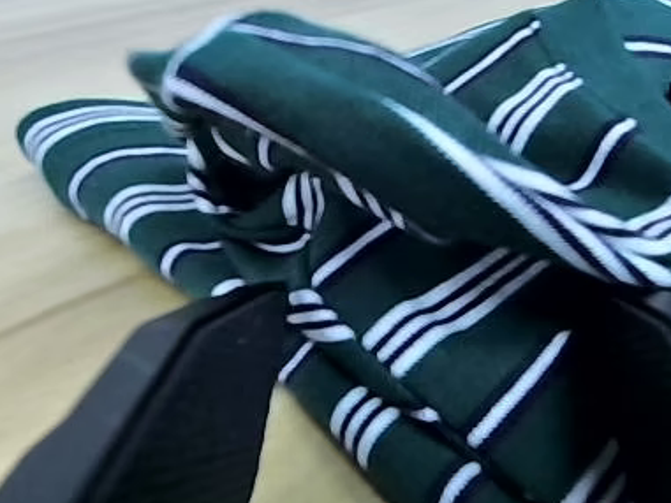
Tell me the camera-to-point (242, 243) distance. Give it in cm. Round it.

12 cm

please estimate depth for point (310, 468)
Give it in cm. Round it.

10 cm

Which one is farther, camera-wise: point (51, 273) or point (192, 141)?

Point (51, 273)

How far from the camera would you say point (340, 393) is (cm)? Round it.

10 cm

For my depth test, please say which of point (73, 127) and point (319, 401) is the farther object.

Point (73, 127)

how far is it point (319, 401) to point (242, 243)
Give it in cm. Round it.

4 cm

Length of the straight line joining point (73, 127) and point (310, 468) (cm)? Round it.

12 cm

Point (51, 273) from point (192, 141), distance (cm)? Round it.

6 cm

